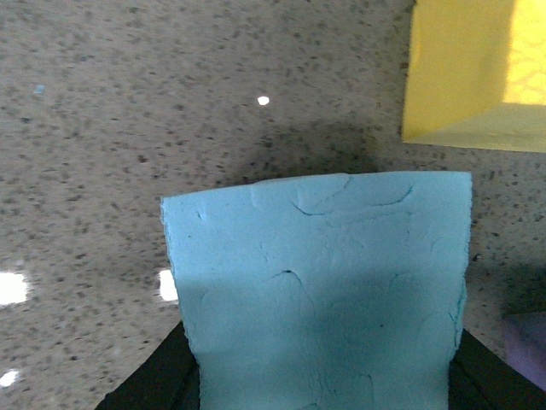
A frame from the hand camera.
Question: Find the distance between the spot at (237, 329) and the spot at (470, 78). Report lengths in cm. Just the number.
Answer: 7.4

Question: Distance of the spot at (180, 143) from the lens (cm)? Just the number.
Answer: 12.8

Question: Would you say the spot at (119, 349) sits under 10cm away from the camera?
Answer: no

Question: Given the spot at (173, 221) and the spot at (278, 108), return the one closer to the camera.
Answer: spot at (173, 221)

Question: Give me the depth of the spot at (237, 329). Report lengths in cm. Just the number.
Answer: 6.9

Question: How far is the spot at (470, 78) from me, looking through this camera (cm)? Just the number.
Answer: 7.5

